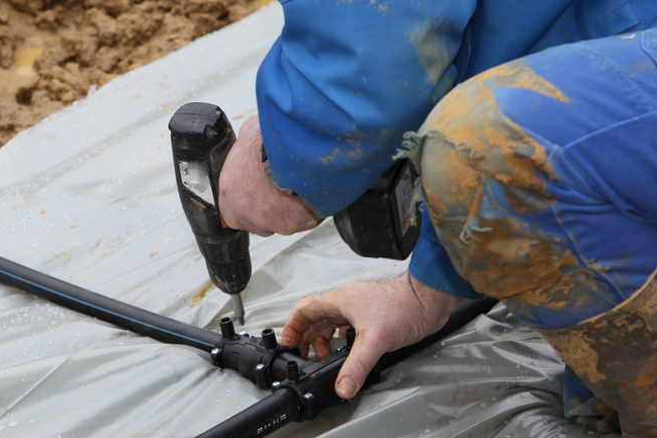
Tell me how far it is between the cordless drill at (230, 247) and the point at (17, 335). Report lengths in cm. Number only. 29.6
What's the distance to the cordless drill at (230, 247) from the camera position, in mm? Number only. 1111
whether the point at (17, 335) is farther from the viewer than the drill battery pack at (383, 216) yes
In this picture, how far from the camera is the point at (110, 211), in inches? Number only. 57.7
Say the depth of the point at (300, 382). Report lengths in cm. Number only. 110.7
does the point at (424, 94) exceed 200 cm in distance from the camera no
